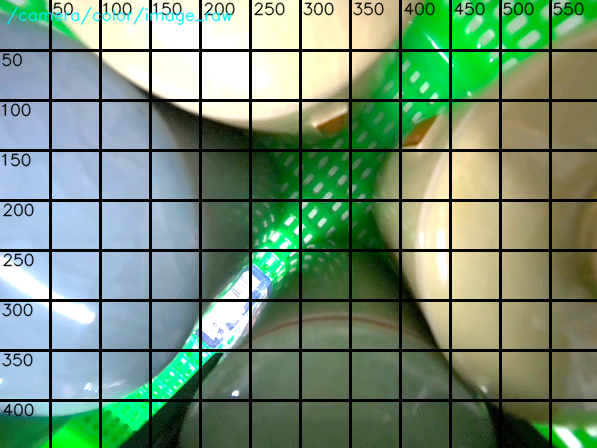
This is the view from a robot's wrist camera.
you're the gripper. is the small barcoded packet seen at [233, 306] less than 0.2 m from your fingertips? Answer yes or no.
yes
